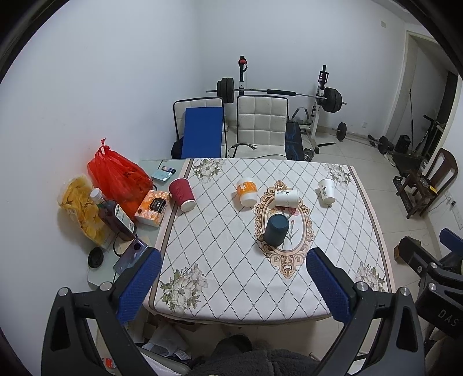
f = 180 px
real length of the orange-and-white cup at x=246, y=188?
Answer:
Probably 108mm.
is the orange-and-white cup at x=246, y=188 thinner than 90mm across
Answer:
Yes
Judging from the image, how far is the orange-and-white cup at x=246, y=188 from the snack bag at x=84, y=208?
Answer:
They're about 580mm apart.
I want to know how far the snack bag at x=84, y=208 is from the camera.
Answer:
The camera is 437mm from the snack bag at x=84, y=208.
